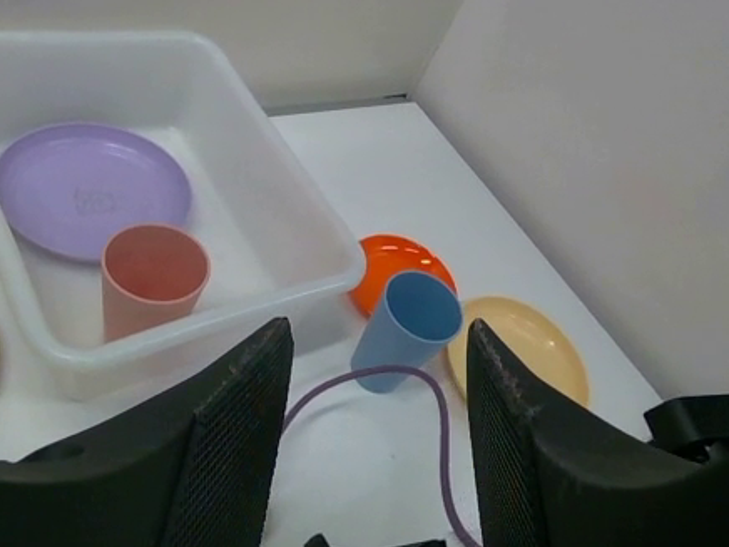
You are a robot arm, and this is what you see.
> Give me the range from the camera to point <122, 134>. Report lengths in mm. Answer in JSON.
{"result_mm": 777}
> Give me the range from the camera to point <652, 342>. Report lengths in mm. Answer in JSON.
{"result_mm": 908}
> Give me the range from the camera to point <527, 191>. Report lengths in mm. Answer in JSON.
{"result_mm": 1011}
